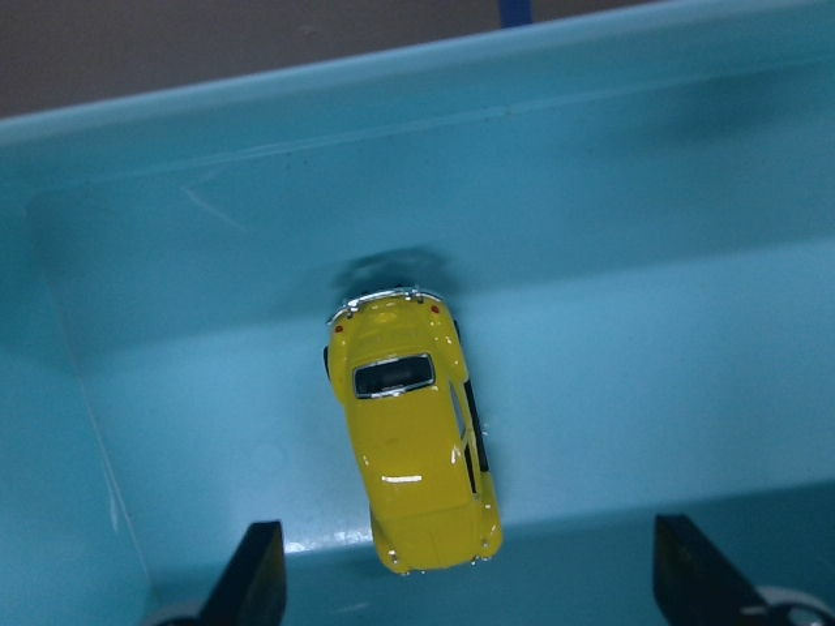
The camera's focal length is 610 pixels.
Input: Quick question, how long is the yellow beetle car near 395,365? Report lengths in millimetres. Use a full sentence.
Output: Along its longest axis, the yellow beetle car near 395,365 measures 101 millimetres.
